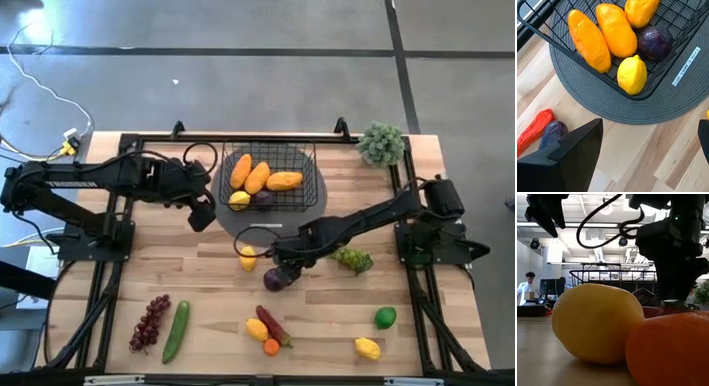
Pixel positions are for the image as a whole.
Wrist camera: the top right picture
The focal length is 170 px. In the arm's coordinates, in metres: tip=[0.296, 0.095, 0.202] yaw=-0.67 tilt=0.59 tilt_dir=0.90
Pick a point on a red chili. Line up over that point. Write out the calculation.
Red chili: at (530, 133)
Going straight down, the gripper lands at: (645, 135)
Gap right in the image ≈ -0.202 m
Gap up in the image ≈ 0.003 m
Image right, in the arm's axes = (cos(yaw), sin(yaw)) = (cos(-0.67), sin(-0.67)) = (0.784, -0.621)
Image up, in the arm's axes = (-sin(yaw), cos(yaw)) = (0.621, 0.784)
Move = gap right * image right + gap up * image up = -0.202 * (0.784, -0.621) + 0.003 * (0.621, 0.784) = (-0.157, 0.128) m
Goal = tip + move = (0.296, 0.095) + (-0.157, 0.128) = (0.139, 0.223) m
Distance to move = sqrt((-0.157)^2 + 0.128^2) = 0.203 m
Already lined up (within 0.02 m)? 0.203 >= 0.02, so no
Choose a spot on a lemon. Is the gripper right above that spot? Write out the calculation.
Lemon: at (631, 76)
Going straight down, the gripper lands at: (645, 135)
Gap right in the image ≈ -0.023 m
Gap up in the image ≈ 0.099 m
Image right, in the arm's axes = (cos(yaw), sin(yaw)) = (cos(-0.67), sin(-0.67)) = (0.784, -0.621)
Image up, in the arm's axes = (-sin(yaw), cos(yaw)) = (0.621, 0.784)
Move = gap right * image right + gap up * image up = -0.023 * (0.784, -0.621) + 0.099 * (0.621, 0.784) = (0.043, 0.092) m
Goal = tip + move = (0.296, 0.095) + (0.043, 0.092) = (0.339, 0.187) m
Distance to move = sqrt(0.043^2 + 0.092^2) = 0.102 m
Lined up (within 0.02 m)? 0.102 >= 0.02, so no
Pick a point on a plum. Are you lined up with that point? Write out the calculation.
Plum: at (654, 43)
Going straight down, the gripper lands at: (645, 135)
Gap right in the image ≈ 0.016 m
Gap up in the image ≈ 0.153 m
Image right, in the arm's axes = (cos(yaw), sin(yaw)) = (cos(-0.67), sin(-0.67)) = (0.784, -0.621)
Image up, in the arm's axes = (-sin(yaw), cos(yaw)) = (0.621, 0.784)
Move = gap right * image right + gap up * image up = 0.016 * (0.784, -0.621) + 0.153 * (0.621, 0.784) = (0.108, 0.110) m
Goal = tip + move = (0.296, 0.095) + (0.108, 0.110) = (0.404, 0.205) m
Distance to move = sqrt(0.108^2 + 0.110^2) = 0.154 m
Lined up (within 0.02 m)? 0.154 >= 0.02, so no
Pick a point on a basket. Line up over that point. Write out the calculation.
Basket: at (680, 21)
Going straight down, the gripper lands at: (645, 135)
Gap right in the image ≈ 0.079 m
Gap up in the image ≈ 0.236 m
Image right, in the arm's axes = (cos(yaw), sin(yaw)) = (cos(-0.67), sin(-0.67)) = (0.784, -0.621)
Image up, in the arm's axes = (-sin(yaw), cos(yaw)) = (0.621, 0.784)
Move = gap right * image right + gap up * image up = 0.079 * (0.784, -0.621) + 0.236 * (0.621, 0.784) = (0.208, 0.136) m
Goal = tip + move = (0.296, 0.095) + (0.208, 0.136) = (0.504, 0.231) m
Distance to move = sqrt(0.208^2 + 0.136^2) = 0.249 m
Already lined up (within 0.02 m)? 0.249 >= 0.02, so no
